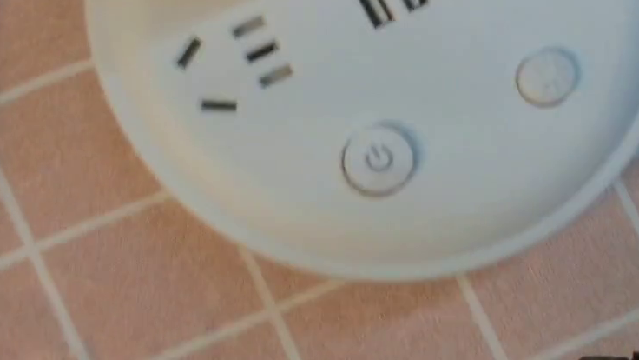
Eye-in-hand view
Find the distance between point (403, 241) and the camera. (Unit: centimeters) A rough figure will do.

Estimated at 17 centimeters.

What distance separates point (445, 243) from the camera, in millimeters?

It's 174 millimeters away.

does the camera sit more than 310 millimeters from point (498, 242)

no

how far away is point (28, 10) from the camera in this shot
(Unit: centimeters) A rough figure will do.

19 centimeters or so.

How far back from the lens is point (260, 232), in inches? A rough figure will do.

7 inches, roughly.

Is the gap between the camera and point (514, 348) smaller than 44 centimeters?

yes

